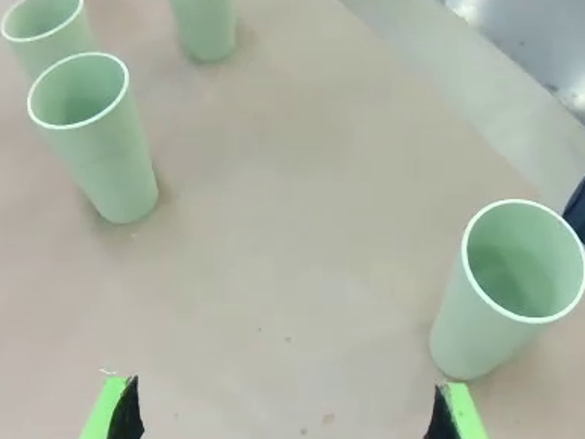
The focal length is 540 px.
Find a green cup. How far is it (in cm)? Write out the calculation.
Position in the image: (113, 176)
Edges: (54, 151), (142, 127)
Span in the image = √((142 − 54)² + (151 − 127)²) = 91 px
Actual span ≈ 7.8 cm
Distance from the camera = focal length × actual span / span in the image = 540 × 7.8 / 91 = 46.3 cm
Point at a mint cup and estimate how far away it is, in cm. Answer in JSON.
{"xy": [58, 38], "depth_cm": 47.8}
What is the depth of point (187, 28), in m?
0.612
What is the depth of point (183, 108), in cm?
61.9
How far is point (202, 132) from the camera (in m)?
0.596
